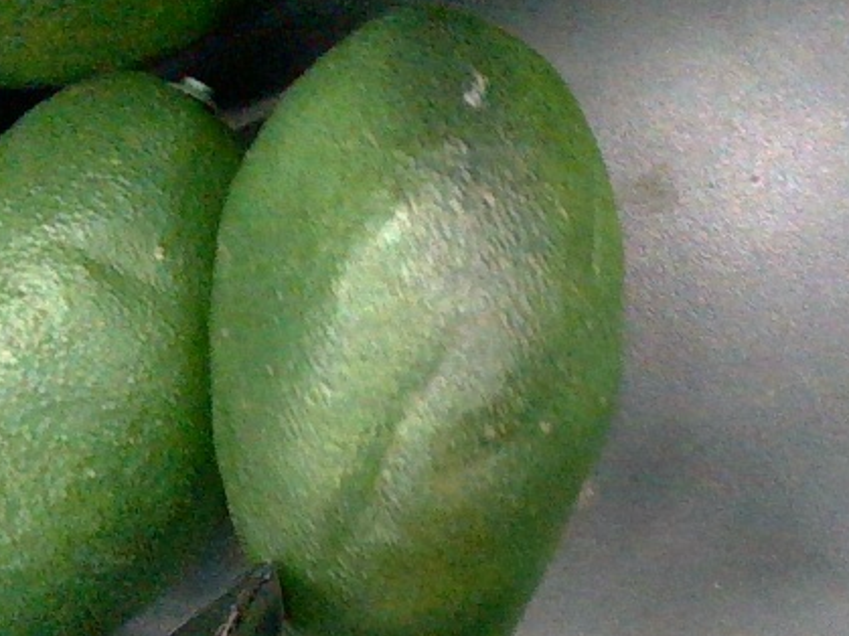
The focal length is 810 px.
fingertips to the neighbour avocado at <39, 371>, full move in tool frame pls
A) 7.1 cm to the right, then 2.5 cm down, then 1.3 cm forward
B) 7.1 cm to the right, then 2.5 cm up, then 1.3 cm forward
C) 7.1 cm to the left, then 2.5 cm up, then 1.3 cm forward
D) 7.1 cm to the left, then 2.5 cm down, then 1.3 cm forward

C) 7.1 cm to the left, then 2.5 cm up, then 1.3 cm forward

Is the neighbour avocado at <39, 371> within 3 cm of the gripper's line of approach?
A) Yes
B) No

B) No

